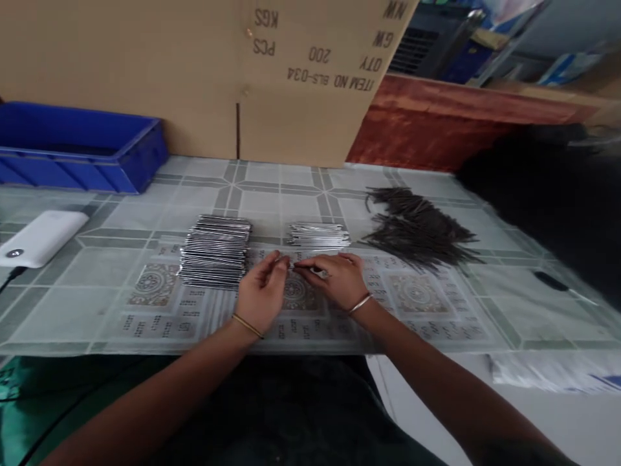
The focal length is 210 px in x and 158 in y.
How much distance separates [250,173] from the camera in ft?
1.962

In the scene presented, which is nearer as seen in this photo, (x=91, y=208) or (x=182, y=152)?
(x=91, y=208)

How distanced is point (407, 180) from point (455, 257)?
1.312ft

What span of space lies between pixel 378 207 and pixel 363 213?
2.64 inches

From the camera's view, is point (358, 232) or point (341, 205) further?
point (341, 205)

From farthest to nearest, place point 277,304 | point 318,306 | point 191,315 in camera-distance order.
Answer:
point 318,306, point 191,315, point 277,304

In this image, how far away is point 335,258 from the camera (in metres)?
0.341

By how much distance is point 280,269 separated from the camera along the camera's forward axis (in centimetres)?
29.8

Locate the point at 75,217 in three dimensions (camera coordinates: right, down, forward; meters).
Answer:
(-0.444, -0.040, 0.319)

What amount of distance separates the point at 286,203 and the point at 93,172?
0.419m

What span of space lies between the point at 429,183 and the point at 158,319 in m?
0.922

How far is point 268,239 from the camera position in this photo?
44.0 cm

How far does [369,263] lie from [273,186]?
0.366 meters

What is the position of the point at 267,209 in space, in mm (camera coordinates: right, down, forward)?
(-110, -77, 505)

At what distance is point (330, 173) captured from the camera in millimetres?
701

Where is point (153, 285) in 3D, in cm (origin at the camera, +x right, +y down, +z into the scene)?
(-26.5, 11.7, 30.4)

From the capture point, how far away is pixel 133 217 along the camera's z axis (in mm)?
387

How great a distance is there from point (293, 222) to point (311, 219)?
5.0 cm

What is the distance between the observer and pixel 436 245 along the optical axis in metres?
0.552

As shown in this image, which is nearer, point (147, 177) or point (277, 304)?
point (277, 304)

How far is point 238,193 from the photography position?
1.717 ft

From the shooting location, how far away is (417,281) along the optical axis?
0.468 meters

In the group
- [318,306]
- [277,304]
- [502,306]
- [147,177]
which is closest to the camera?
[277,304]
